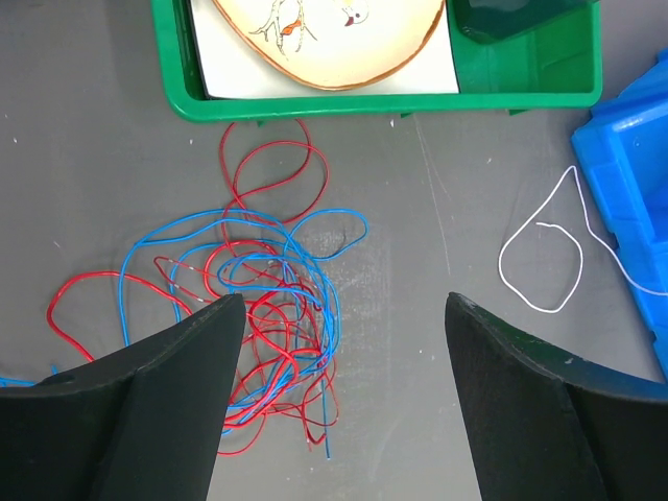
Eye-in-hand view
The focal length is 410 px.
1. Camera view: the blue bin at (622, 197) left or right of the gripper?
right
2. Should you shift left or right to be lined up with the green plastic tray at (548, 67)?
right
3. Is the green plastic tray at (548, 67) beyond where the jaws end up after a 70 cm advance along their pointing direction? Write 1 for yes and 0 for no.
0
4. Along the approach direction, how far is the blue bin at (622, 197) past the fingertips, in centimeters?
23.1 cm
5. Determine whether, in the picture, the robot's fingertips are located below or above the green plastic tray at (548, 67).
below
